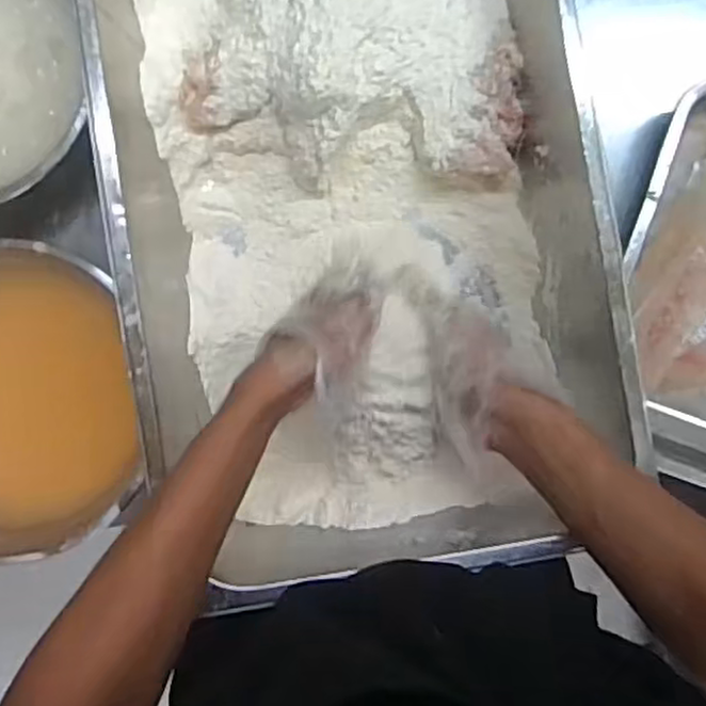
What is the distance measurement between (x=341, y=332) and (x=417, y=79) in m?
0.215

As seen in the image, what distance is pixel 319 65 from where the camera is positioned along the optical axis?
51.3cm

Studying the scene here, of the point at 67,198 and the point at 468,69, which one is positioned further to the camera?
the point at 67,198

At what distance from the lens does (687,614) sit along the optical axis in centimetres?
42.1

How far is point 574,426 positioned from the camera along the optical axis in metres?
0.469

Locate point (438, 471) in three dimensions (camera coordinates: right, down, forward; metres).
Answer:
(0.065, 0.089, 0.576)

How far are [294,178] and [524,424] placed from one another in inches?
10.58

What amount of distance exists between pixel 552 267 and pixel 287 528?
28.6 cm

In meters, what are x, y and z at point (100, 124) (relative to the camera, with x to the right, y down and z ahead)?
(-0.166, -0.151, 0.481)

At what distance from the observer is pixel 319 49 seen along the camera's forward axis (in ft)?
1.680

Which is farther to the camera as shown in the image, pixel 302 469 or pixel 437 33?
pixel 302 469

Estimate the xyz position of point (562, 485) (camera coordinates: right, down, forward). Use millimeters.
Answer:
(130, 81, 469)

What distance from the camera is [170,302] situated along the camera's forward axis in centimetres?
54.4

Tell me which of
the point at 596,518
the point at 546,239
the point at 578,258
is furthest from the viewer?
the point at 546,239

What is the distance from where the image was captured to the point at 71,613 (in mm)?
387

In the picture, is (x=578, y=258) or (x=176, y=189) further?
(x=176, y=189)

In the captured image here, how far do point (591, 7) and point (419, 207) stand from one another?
235mm

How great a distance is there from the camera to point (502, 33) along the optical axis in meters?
0.557

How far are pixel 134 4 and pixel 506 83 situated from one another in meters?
0.296

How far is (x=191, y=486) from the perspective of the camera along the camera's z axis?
1.399 ft

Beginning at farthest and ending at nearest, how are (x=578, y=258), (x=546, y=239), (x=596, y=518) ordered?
(x=546, y=239), (x=578, y=258), (x=596, y=518)

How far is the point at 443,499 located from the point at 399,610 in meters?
0.182

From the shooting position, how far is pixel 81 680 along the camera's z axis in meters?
0.371
